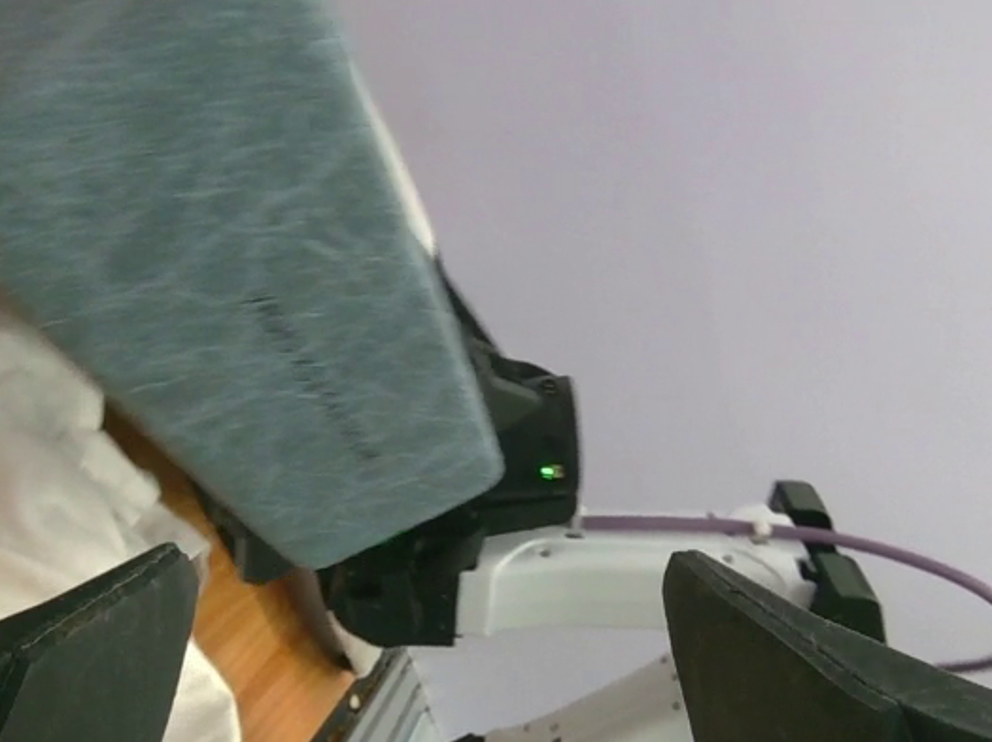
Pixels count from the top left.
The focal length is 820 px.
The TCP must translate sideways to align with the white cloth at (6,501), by 17.4 centimeters left.
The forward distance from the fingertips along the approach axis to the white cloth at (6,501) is 11.1 centimeters.
